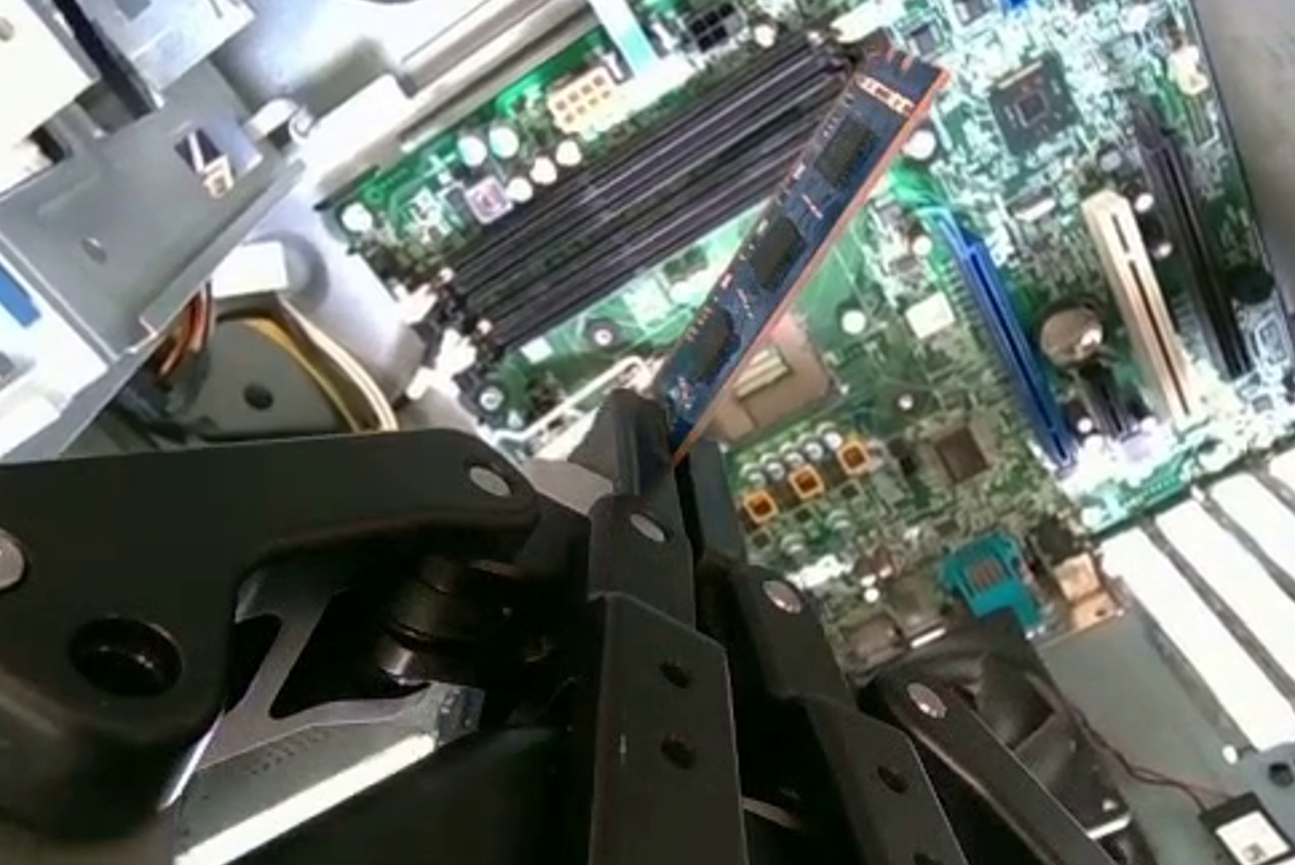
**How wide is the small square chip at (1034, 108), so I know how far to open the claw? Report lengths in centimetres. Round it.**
2 cm

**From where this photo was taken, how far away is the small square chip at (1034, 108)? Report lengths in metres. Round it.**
0.31 m

